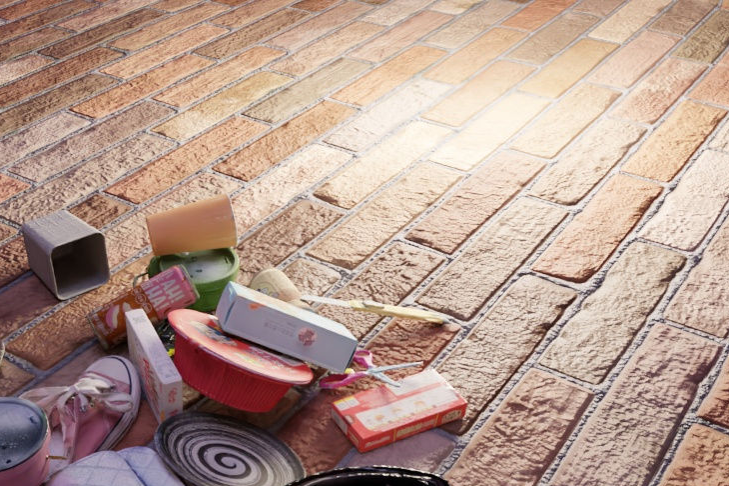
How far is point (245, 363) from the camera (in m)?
1.09
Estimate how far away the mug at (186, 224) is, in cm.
132.0
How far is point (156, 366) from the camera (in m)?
1.13
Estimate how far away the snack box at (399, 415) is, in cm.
112.5
